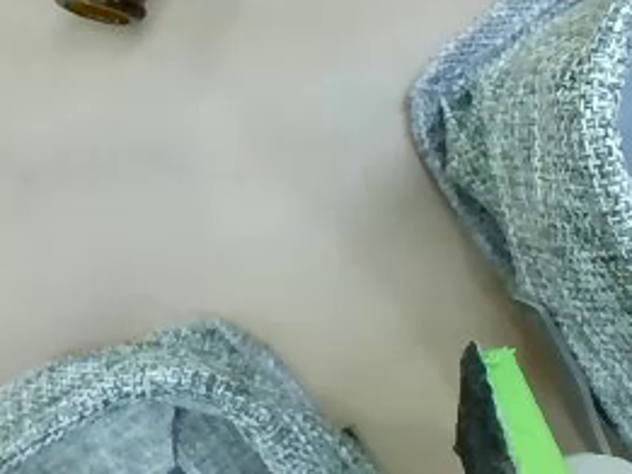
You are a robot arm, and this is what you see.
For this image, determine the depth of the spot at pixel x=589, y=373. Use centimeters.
19.0 centimeters
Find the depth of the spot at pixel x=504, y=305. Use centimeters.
25.4 centimeters
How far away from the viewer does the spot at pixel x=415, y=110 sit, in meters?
0.252 meters
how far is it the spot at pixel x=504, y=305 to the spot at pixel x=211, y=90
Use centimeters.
10.7 centimeters
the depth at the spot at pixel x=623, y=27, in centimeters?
13.3 centimeters
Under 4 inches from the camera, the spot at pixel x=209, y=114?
No
